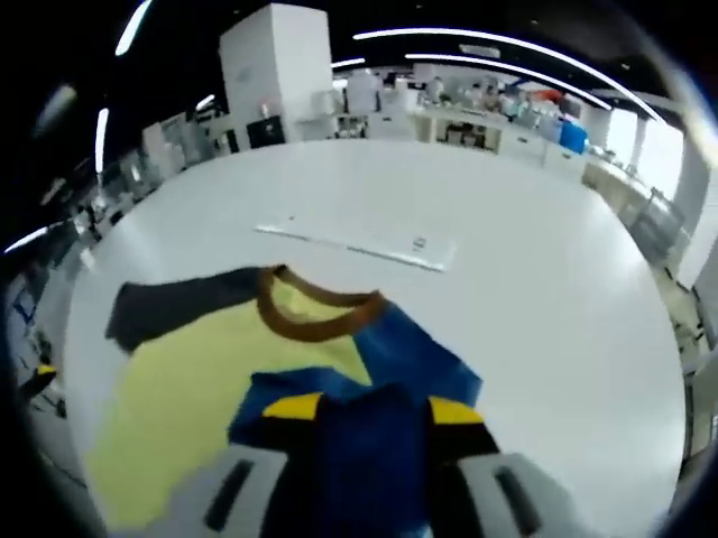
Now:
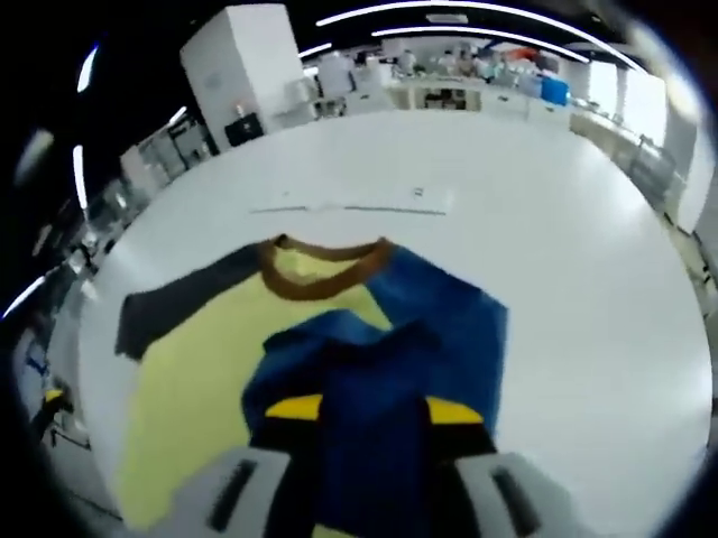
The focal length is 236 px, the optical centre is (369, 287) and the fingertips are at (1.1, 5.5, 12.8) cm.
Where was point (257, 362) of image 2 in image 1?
[244, 390]
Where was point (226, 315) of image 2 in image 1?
[218, 335]
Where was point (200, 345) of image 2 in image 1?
[191, 359]
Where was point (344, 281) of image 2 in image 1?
[334, 329]
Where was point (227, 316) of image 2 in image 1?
[219, 337]
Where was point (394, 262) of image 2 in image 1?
[383, 318]
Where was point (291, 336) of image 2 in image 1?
[275, 379]
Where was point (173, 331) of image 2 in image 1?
[165, 336]
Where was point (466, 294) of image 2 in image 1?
[445, 362]
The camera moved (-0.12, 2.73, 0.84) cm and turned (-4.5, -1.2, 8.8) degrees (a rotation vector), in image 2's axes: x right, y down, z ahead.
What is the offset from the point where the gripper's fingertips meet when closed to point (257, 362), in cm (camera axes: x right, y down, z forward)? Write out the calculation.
Match in image 1: (244, 390)
Lens distortion: too large to triangulate
Depth ≈ 15.2 cm
Right of the camera ≈ -8.1 cm
Down from the camera ≈ 5.4 cm
From the fingertips = (right, down, depth) − fingertips = (-8.1, 5.4, 15.2) − (1.1, 5.5, 12.8) = (-9.2, -0.1, 2.4) cm
Is that point where the fingertips would close? no
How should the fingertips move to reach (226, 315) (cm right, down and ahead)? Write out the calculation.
Match in image 1: (218, 335)
Lens distortion: too large to triangulate
Depth ≈ 19.0 cm
Right of the camera ≈ -13.3 cm
Down from the camera ≈ 2.6 cm
From the fingertips = (right, down, depth) − fingertips = (-13.3, 2.6, 19.0) − (1.1, 5.5, 12.8) = (-14.4, -2.9, 6.2) cm
Is that point where the fingertips would close? no
